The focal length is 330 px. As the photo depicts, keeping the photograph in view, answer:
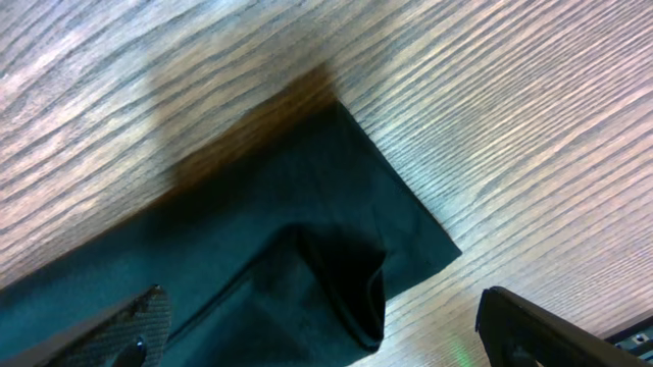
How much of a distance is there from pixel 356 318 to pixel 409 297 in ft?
0.127

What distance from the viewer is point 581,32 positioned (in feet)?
0.483

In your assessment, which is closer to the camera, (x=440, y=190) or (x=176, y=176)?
(x=176, y=176)

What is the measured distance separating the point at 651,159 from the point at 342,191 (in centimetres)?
18.0

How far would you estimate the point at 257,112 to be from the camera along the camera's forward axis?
0.144m

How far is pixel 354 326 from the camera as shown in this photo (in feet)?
0.640

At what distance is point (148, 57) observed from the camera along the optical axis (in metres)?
0.128

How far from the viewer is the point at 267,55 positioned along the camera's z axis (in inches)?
5.26

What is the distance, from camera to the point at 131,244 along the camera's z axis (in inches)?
6.35

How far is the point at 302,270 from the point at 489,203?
0.110 m

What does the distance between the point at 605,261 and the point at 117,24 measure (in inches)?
12.03

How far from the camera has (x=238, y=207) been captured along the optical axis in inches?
6.21

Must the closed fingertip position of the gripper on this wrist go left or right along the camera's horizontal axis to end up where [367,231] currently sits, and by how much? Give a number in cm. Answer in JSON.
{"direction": "right", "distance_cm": 2.3}

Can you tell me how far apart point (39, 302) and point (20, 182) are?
0.068 meters

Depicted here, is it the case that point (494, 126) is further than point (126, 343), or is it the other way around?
point (494, 126)

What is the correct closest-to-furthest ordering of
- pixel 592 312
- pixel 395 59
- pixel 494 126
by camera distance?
pixel 395 59, pixel 494 126, pixel 592 312

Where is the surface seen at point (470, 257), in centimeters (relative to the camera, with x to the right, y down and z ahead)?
(9.0, 4.6, 20.1)

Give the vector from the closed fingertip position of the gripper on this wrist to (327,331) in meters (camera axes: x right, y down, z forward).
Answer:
(0.002, 0.054, 0.101)

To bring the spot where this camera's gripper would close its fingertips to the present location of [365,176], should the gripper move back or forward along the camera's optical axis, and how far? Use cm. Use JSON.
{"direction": "forward", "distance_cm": 6.5}

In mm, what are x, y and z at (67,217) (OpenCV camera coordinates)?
(-119, 17, 153)

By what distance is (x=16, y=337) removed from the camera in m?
0.175

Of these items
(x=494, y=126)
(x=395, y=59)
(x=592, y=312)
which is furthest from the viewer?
(x=592, y=312)

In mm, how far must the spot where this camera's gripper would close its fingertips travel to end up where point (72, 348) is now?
58

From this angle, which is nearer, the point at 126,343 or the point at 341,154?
the point at 126,343

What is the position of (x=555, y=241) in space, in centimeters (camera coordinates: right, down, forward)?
(14.5, 3.7, 20.5)

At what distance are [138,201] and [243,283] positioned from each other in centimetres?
6.8

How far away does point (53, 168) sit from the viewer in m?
0.142
